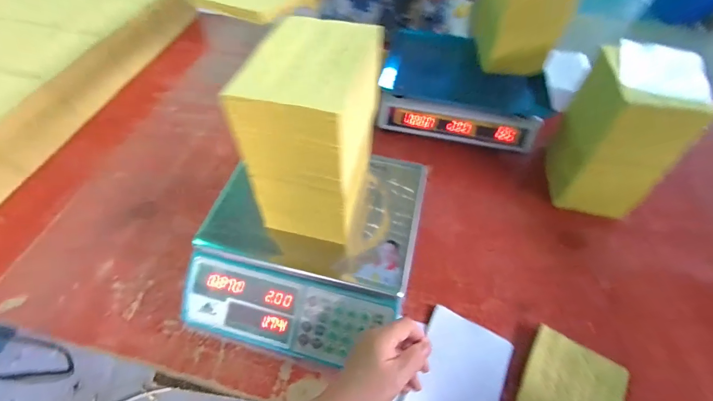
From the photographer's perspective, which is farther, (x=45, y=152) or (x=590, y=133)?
(x=45, y=152)

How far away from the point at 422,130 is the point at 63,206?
2.277 ft

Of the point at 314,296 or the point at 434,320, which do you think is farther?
the point at 434,320

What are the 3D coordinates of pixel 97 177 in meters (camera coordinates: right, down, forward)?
(-0.501, -0.044, 0.636)

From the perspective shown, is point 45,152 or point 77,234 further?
point 45,152

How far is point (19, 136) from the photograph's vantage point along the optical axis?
1.930 feet

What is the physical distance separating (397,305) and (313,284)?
114mm

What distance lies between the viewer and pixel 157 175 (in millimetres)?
648

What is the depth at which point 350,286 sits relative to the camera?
431mm

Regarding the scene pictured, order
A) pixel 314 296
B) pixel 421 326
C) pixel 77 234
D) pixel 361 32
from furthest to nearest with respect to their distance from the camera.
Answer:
pixel 77 234 > pixel 421 326 > pixel 314 296 > pixel 361 32

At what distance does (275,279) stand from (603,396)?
457mm

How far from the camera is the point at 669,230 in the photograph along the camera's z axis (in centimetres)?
62.1

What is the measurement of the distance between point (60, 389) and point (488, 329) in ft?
5.148

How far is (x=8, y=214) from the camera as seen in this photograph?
1.925ft

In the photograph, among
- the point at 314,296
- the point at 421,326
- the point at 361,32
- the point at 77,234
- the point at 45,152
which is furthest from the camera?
the point at 45,152

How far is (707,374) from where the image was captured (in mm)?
516

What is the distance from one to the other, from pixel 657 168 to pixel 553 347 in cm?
31.0

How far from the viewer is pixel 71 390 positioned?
1232 millimetres

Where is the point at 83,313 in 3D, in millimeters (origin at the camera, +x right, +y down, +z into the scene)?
(-416, 172, 503)

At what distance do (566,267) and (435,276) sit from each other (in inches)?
8.12

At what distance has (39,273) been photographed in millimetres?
539

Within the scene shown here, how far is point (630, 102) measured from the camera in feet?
1.459

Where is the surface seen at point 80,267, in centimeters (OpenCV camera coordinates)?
(-46.1, 11.2, 55.1)
